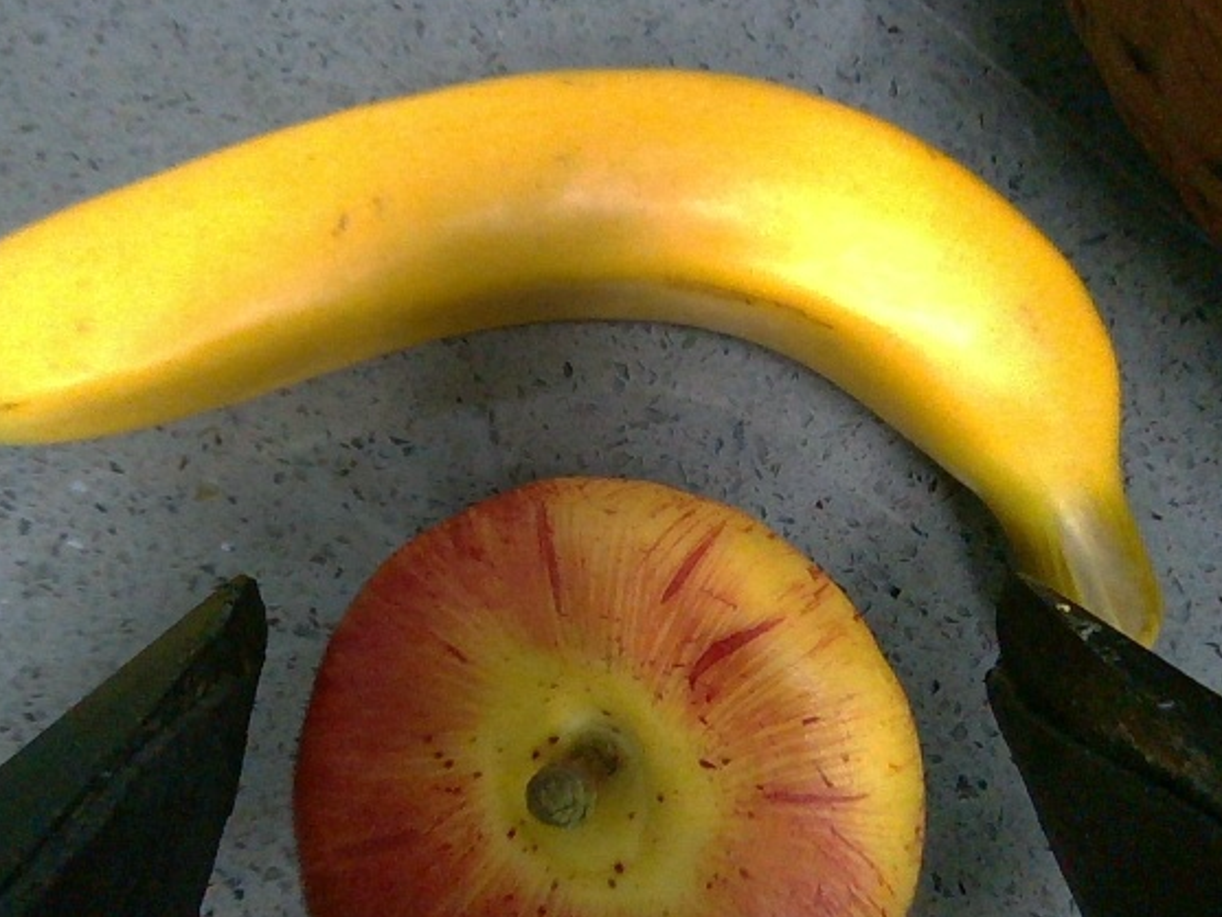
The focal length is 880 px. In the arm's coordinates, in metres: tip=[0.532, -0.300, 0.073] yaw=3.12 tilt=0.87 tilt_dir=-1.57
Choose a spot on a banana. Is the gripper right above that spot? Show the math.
Banana: pixel (560, 240)
Going straight down, the gripper lands at: (613, 592)
Offset right in the picture ≈ -0.006 m
Offset up in the picture ≈ 0.050 m
Picture right, in the arm's axes = (cos(yaw), sin(yaw)) = (cos(3.12), sin(3.12)) = (-1.000, 0.022)
Picture up, in the arm's axes = (-sin(yaw), cos(yaw)) = (-0.022, -1.000)
Move = offset right × picture right + offset up × picture up = -0.006 × (-1.000, 0.022) + 0.050 × (-0.022, -1.000) = (0.005, -0.050) m
Target = tip + move = (0.532, -0.300) + (0.005, -0.050) = (0.537, -0.350) m
Length of the move = √(0.005² + (-0.050)²) = 0.050 m
Lined up (within 0.02 m)? 0.050 ≥ 0.02, so no
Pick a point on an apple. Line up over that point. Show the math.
Apple: pixel (611, 725)
Going straight down, the gripper lands at: (613, 592)
Offset right in the picture ≈ -0.002 m
Offset up in the picture ≈ -0.015 m
Picture right, in the arm's axes = (cos(yaw), sin(yaw)) = (cos(3.12), sin(3.12)) = (-1.000, 0.022)
Picture up, in the arm's axes = (-sin(yaw), cos(yaw)) = (-0.022, -1.000)
Move = offset right × picture right + offset up × picture up = -0.002 × (-1.000, 0.022) + (-0.015) × (-0.022, -1.000) = (0.002, 0.015) m
Target = tip + move = (0.532, -0.300) + (0.002, 0.015) = (0.534, -0.285) m
Length of the move = √(0.002² + 0.015²) = 0.015 m
Already lined up (within 0.02 m)? 0.015 < 0.02, so yes
